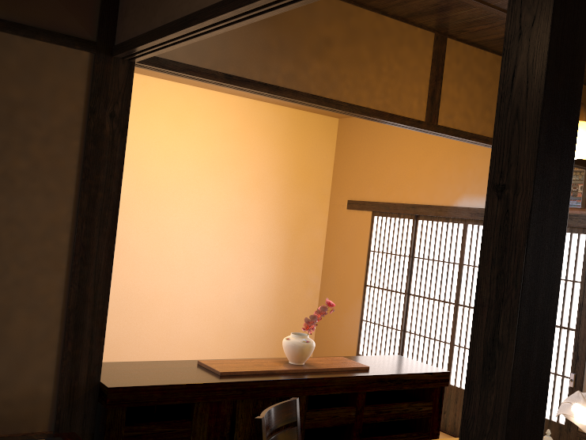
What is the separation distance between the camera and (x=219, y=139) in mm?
7443

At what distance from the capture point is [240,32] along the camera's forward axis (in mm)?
3532

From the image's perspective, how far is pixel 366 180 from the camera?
775 centimetres

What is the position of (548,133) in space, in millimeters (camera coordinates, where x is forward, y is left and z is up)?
(1227, -452, 153)

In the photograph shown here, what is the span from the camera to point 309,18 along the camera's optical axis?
3.75m

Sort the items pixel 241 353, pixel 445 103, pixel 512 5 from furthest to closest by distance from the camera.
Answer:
pixel 241 353, pixel 445 103, pixel 512 5

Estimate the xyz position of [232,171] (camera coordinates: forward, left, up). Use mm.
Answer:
(7548, 651, 521)

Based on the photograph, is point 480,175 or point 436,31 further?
point 480,175

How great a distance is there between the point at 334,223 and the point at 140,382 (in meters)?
5.07

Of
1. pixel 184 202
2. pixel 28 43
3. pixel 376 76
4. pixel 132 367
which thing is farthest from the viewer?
pixel 184 202

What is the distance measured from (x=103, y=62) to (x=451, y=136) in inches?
87.8

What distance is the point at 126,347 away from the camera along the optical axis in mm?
7013

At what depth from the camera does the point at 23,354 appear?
306cm

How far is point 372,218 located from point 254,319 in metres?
1.73

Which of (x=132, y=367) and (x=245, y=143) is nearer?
(x=132, y=367)

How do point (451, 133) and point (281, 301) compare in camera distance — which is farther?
point (281, 301)

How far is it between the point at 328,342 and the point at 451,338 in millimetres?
1878

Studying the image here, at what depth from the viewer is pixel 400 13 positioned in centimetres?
399

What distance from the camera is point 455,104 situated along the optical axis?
4390mm

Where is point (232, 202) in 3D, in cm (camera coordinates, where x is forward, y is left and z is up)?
(758, 65, 18)

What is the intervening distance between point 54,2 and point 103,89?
0.41 metres

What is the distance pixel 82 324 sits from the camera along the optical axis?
318cm

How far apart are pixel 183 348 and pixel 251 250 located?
1.28m
